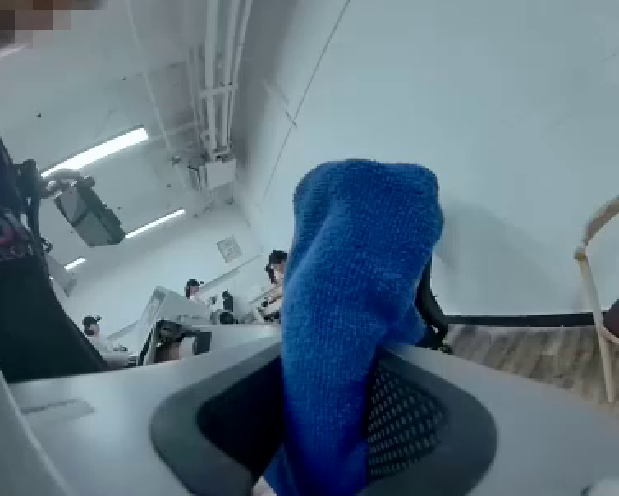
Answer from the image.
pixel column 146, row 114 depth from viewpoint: 2.5 meters.
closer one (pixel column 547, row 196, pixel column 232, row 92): Pixel column 547, row 196.
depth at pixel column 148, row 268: 4.7 meters.
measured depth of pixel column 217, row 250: 5.2 meters.
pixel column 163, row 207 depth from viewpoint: 4.5 meters.
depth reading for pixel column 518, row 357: 1.1 meters.
